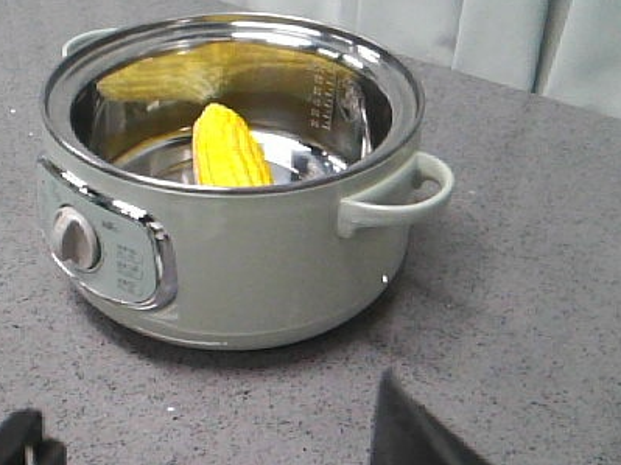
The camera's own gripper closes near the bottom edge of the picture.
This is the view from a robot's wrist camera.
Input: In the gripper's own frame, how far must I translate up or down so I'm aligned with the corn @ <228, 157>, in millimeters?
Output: Down by 47 mm.
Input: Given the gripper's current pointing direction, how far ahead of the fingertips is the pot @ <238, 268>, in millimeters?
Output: Around 289 mm.
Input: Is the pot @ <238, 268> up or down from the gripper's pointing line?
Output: Down.
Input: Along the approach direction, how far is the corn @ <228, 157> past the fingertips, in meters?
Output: Around 0.386 m.
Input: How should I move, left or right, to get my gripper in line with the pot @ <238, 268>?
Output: Right.
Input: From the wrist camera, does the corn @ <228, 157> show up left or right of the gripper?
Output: Right.
